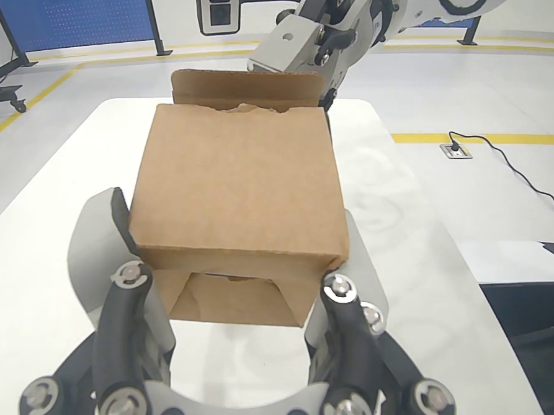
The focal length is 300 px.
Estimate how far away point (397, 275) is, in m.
0.318
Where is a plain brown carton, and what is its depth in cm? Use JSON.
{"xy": [239, 219], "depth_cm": 10.5}
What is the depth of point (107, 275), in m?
0.093
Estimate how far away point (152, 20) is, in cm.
268.5
